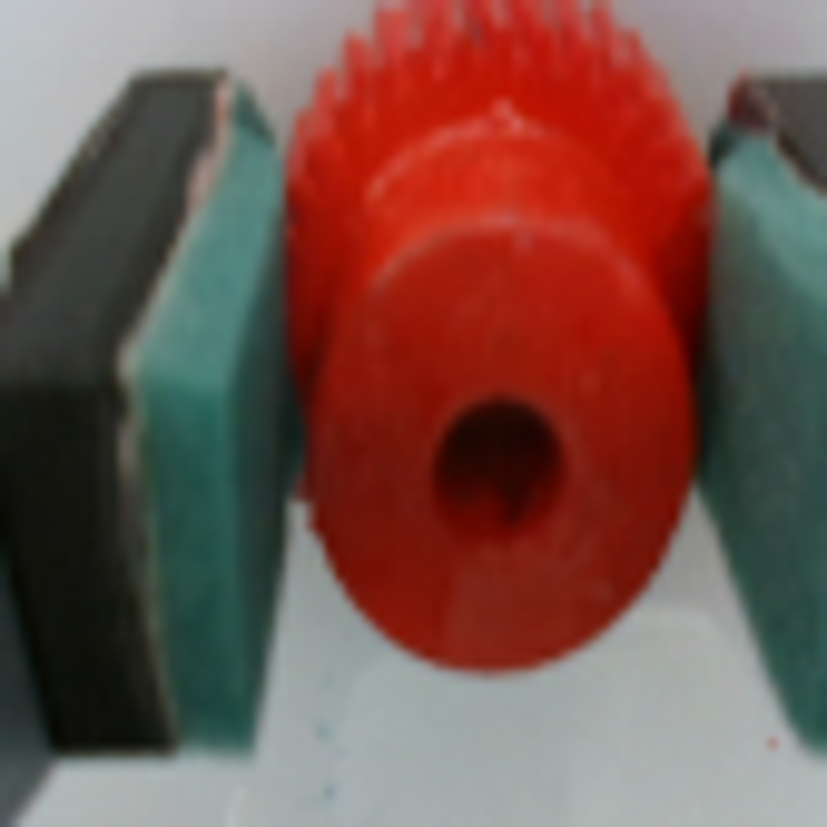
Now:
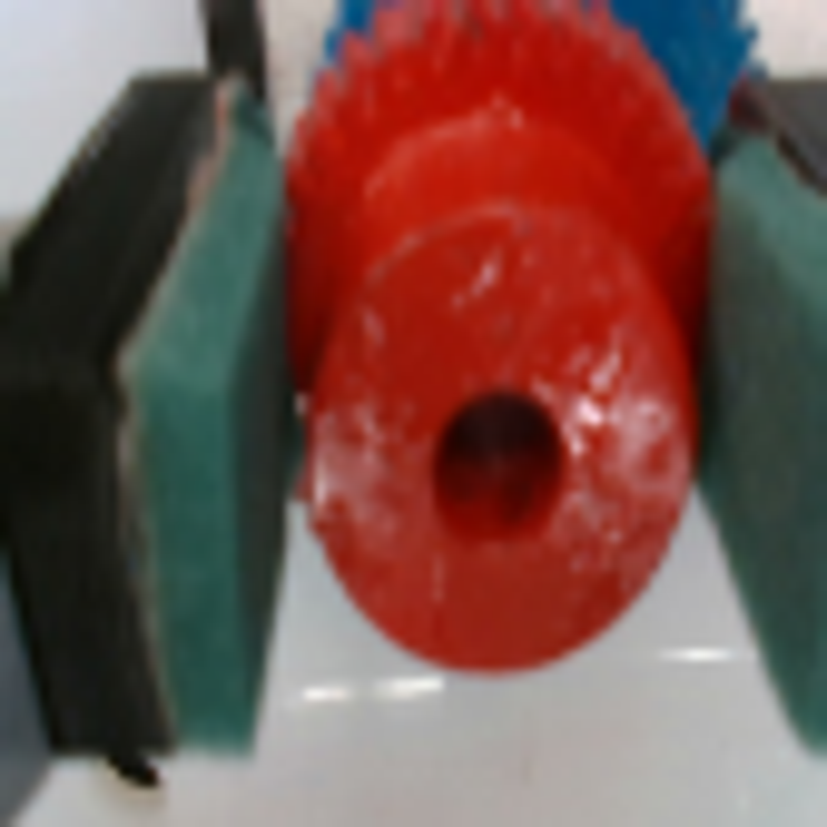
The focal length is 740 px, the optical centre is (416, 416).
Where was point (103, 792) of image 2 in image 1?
out of view
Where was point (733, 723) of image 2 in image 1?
out of view
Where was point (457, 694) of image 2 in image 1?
out of view
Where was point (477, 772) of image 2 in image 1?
out of view
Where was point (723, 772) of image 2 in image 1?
out of view
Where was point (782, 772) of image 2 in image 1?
out of view
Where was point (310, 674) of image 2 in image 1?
out of view
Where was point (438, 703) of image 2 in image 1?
out of view
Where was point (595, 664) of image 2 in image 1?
out of view
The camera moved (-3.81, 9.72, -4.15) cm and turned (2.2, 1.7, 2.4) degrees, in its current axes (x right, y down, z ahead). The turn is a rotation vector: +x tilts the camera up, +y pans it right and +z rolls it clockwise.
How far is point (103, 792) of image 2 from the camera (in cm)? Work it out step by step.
In image 1: out of view, so can't triangulate
Depth by eye ≈ 34.2 cm
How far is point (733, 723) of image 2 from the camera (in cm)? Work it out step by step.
In image 1: out of view, so can't triangulate
Depth by eye ≈ 33.1 cm
